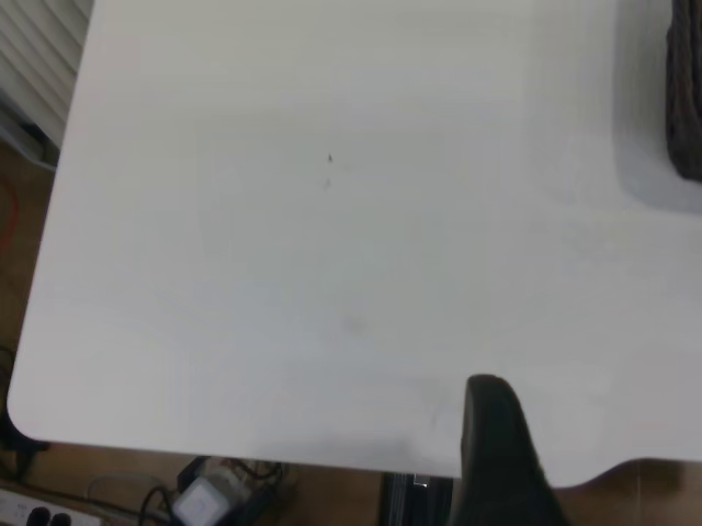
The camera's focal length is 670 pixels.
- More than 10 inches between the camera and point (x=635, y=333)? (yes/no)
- Yes
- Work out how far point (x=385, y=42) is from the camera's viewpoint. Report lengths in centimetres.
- Around 54.8 centimetres
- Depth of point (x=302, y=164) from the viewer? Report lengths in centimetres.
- Around 52.4 centimetres
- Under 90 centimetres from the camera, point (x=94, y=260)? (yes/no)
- Yes
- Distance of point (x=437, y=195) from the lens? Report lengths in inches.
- Around 20.2 inches
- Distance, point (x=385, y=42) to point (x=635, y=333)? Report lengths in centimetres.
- Around 29.7 centimetres
